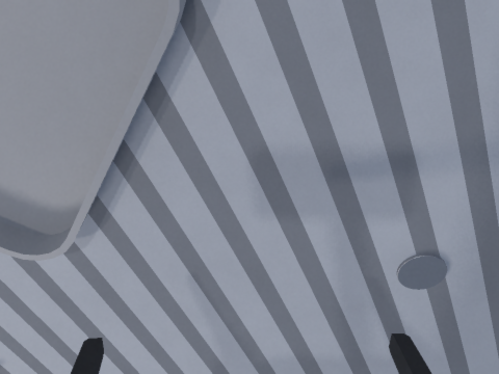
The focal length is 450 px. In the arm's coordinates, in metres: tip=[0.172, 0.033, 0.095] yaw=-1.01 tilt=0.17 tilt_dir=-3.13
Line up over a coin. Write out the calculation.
Coin: pixel (421, 271)
Spot straight below the gripper: (254, 179)
Gap right in the image ≈ 0.088 m
Gap up in the image ≈ -0.050 m
Image right, in the arm's axes = (cos(yaw), sin(yaw)) = (cos(-1.01), sin(-1.01)) = (0.532, -0.847)
Image up, in the arm's axes = (-sin(yaw), cos(yaw)) = (0.847, 0.532)
Move = gap right * image right + gap up * image up = 0.088 * (0.532, -0.847) + (-0.050) * (0.847, 0.532) = (0.004, -0.101) m
New position = tip + move = (0.172, 0.033) + (0.004, -0.101) = (0.176, -0.068) m
Distance to move = sqrt(0.004^2 + (-0.101)^2) = 0.101 m
Lined up before the move (within 0.02 m)? 0.101 >= 0.02, so no
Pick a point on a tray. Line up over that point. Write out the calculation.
Tray: pixel (21, 111)
Spot straight below the gripper: (254, 179)
Gap right in the image ≈ -0.099 m
Gap up in the image ≈ 0.030 m
Image right, in the arm's axes = (cos(yaw), sin(yaw)) = (cos(-1.01), sin(-1.01)) = (0.532, -0.847)
Image up, in the arm's axes = (-sin(yaw), cos(yaw)) = (0.847, 0.532)
Move = gap right * image right + gap up * image up = -0.099 * (0.532, -0.847) + 0.030 * (0.847, 0.532) = (-0.027, 0.100) m
New position = tip + move = (0.172, 0.033) + (-0.027, 0.100) = (0.145, 0.133) m
Distance to move = sqrt((-0.027)^2 + 0.100^2) = 0.104 m
Lined up before the move (within 0.02 m)? 0.104 >= 0.02, so no
